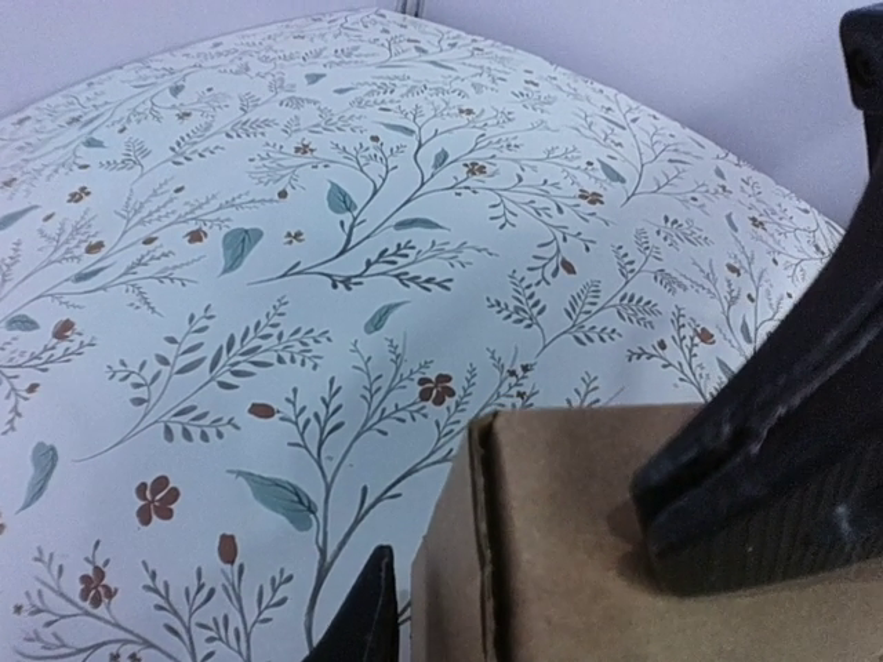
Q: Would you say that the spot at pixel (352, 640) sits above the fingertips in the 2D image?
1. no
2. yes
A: 1
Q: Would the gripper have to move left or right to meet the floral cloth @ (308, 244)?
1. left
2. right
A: 1
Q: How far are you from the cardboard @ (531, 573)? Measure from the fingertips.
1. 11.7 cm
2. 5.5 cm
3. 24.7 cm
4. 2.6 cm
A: 2
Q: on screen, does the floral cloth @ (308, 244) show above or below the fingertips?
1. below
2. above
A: 2
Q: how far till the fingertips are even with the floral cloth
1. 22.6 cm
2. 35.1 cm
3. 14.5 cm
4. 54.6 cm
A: 3
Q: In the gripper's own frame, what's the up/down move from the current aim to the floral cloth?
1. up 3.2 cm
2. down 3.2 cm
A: 1
